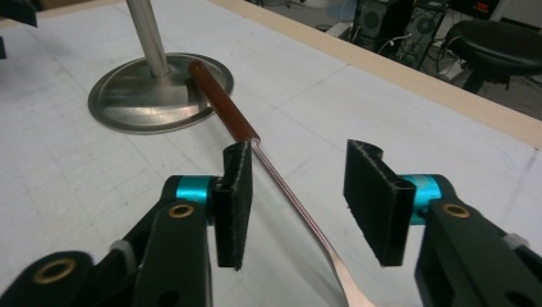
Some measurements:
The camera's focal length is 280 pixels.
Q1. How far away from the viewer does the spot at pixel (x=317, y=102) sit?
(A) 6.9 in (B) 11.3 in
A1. B

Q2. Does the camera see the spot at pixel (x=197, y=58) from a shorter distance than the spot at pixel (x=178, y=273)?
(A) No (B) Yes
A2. A

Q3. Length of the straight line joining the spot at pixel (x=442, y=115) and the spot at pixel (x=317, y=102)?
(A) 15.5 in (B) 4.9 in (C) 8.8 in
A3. B

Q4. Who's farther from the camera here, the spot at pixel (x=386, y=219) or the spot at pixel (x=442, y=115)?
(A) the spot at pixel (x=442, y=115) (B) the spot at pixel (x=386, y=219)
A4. A

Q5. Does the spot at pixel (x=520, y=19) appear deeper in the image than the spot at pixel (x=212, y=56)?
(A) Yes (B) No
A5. A

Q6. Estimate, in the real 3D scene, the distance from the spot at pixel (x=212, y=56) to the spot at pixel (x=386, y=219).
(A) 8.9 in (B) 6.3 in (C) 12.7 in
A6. C

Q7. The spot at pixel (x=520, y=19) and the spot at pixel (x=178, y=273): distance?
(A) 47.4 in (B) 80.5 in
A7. B

